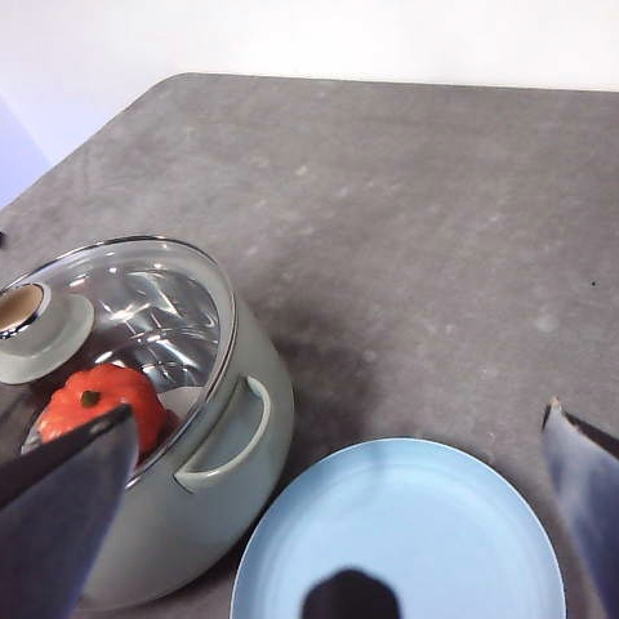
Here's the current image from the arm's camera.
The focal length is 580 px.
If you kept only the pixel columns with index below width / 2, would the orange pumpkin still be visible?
yes
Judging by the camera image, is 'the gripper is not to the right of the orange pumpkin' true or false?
false
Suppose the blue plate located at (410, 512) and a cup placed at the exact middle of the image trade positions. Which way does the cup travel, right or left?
right
